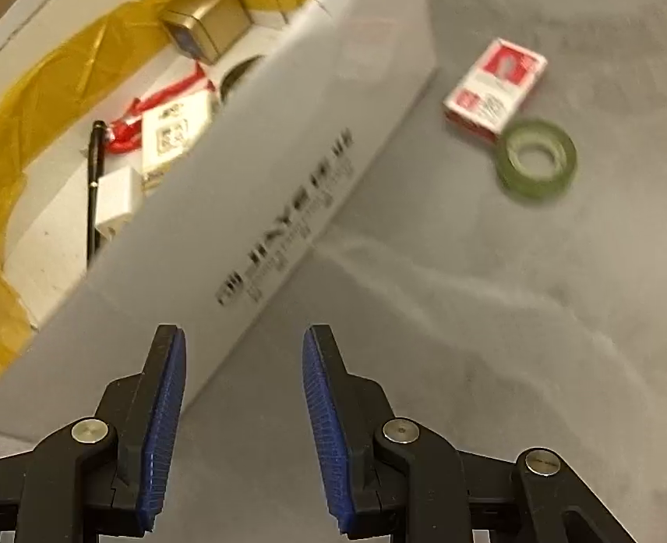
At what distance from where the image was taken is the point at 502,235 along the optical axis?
0.242m

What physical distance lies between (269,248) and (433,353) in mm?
94

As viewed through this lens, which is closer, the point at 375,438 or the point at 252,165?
the point at 375,438

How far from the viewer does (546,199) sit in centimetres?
24.3

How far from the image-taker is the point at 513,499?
73 mm

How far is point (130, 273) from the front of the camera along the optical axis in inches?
6.19

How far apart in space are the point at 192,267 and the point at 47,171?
8.95 inches

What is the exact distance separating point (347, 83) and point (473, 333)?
0.132m

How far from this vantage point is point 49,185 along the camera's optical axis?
327mm

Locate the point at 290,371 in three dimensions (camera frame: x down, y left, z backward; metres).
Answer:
(0.051, 0.021, -0.241)

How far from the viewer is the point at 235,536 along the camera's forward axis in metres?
0.210

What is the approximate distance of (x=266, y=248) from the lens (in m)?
0.223

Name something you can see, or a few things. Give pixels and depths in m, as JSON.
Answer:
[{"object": "red pack", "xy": [495, 88], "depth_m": 0.260}, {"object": "green tape roll", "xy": [540, 164], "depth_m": 0.251}]

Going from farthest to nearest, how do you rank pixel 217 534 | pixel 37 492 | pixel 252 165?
1. pixel 217 534
2. pixel 252 165
3. pixel 37 492

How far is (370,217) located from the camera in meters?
0.265

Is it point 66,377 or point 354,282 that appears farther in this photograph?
point 354,282

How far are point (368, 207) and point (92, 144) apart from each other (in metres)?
0.212

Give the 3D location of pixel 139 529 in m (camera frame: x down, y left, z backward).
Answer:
(0.044, 0.030, -0.067)
